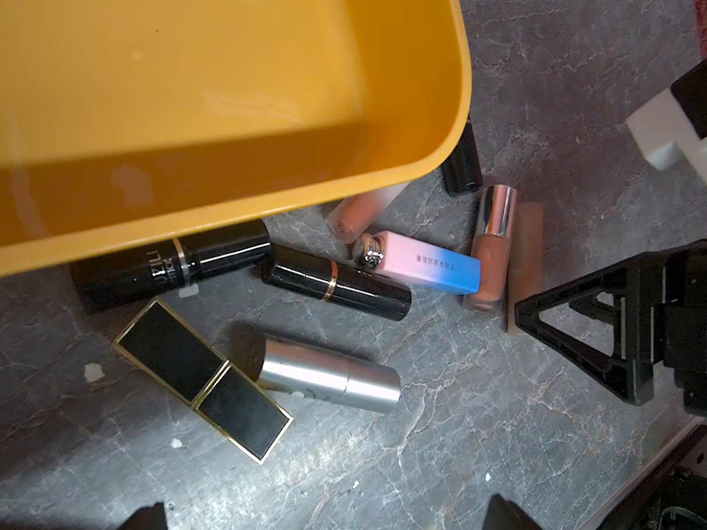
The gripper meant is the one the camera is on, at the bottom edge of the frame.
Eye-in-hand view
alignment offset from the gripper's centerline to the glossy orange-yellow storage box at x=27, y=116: left 11.2 cm, up 8.2 cm
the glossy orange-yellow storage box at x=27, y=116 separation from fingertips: 16.9 cm
